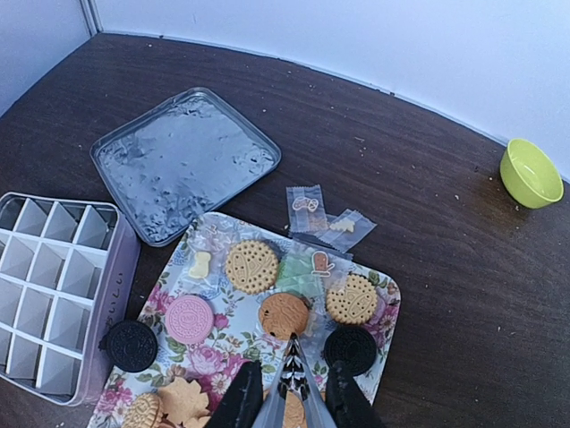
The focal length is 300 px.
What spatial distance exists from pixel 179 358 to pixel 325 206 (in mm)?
211

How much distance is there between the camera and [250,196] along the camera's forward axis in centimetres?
32.6

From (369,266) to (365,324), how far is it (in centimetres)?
6.2

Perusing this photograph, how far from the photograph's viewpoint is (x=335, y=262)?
273 mm

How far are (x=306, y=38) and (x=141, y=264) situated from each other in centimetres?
42.2

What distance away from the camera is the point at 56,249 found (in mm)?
231

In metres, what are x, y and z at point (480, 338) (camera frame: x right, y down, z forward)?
(0.206, 0.132, 0.256)

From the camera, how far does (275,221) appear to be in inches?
12.32

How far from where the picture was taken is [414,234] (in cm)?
31.5

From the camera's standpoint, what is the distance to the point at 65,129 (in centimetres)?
36.6

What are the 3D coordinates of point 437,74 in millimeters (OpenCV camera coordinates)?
(241, -221, 406)

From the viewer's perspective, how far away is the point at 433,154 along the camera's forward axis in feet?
1.25

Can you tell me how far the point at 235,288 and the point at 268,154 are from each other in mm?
165

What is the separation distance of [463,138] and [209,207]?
0.38 meters

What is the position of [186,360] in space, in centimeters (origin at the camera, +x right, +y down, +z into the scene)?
(-8.5, 12.6, 23.3)

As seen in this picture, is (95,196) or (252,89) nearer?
(95,196)

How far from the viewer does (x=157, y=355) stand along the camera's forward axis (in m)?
0.23

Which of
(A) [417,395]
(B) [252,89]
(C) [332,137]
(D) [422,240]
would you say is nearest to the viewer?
(A) [417,395]

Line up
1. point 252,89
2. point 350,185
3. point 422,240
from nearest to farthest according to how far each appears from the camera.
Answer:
1. point 422,240
2. point 350,185
3. point 252,89

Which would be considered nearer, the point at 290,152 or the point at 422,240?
the point at 422,240

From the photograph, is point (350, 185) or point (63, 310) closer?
point (63, 310)

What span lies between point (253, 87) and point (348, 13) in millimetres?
187

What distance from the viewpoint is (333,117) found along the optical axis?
1.308 ft
